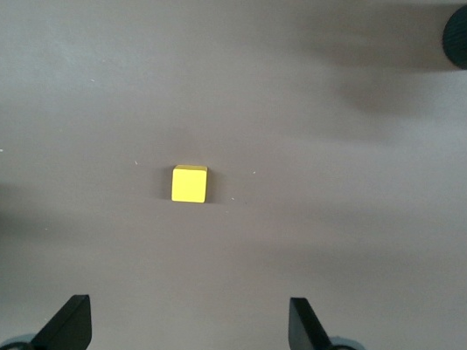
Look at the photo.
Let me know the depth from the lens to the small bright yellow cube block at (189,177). 504 mm
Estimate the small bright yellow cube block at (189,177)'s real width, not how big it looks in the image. 51 mm
